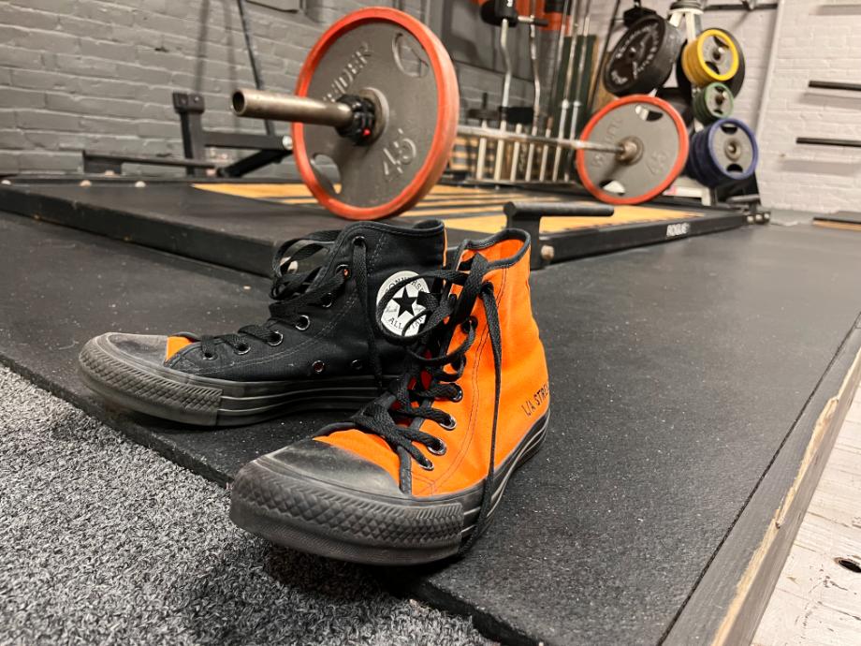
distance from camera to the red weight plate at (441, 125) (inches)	58.7
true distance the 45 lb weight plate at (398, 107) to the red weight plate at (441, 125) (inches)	5.3
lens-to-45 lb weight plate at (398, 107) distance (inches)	62.4
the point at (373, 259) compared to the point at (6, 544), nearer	point at (6, 544)
